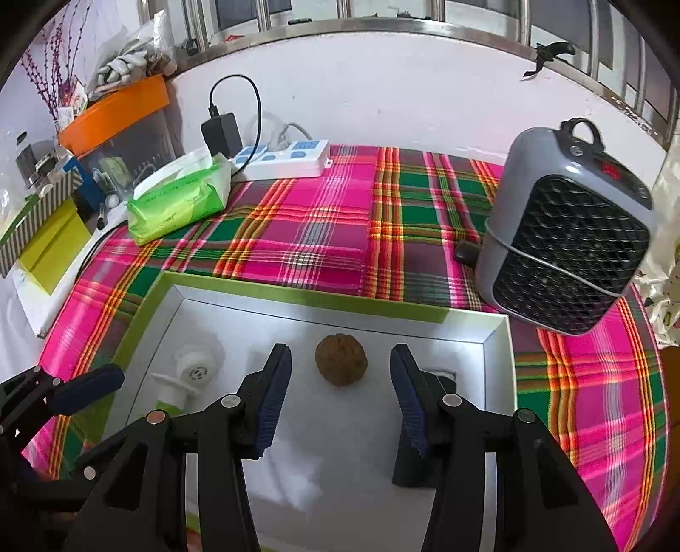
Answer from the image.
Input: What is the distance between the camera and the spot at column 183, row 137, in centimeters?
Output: Somewhere near 44.4 cm.
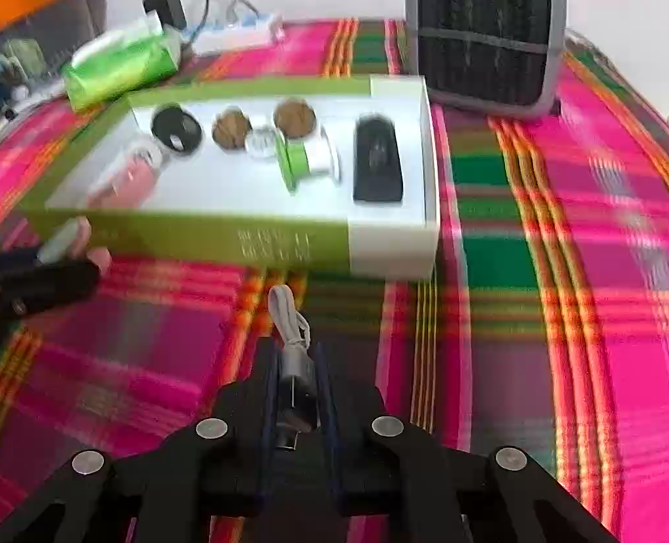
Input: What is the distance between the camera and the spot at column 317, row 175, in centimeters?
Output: Somewhere near 23.7 cm.
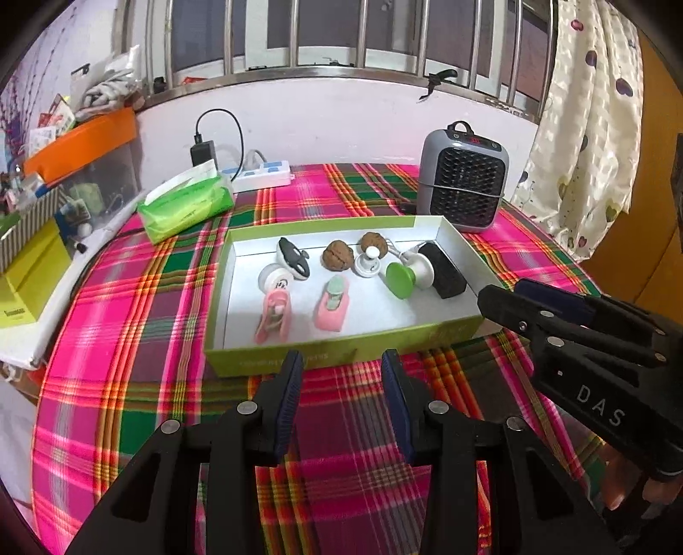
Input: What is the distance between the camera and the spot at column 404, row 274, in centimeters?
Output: Somewhere near 22.0 cm.
